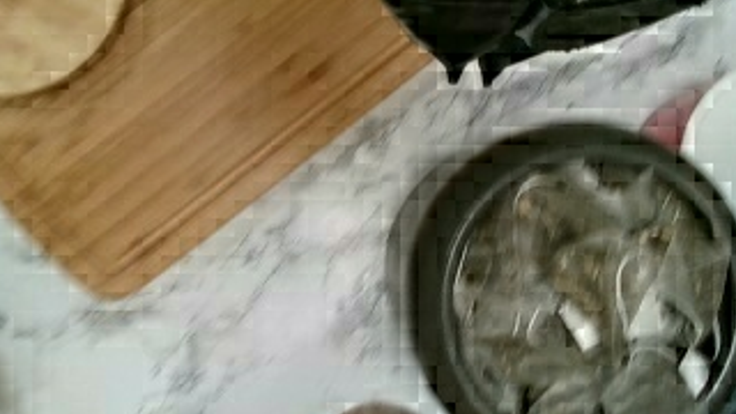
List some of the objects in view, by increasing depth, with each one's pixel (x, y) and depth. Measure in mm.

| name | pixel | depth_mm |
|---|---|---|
| tea bag | [693, 274] | 302 |
| tea bag | [571, 198] | 313 |
| tea bag | [502, 293] | 317 |
| red object | [668, 123] | 430 |

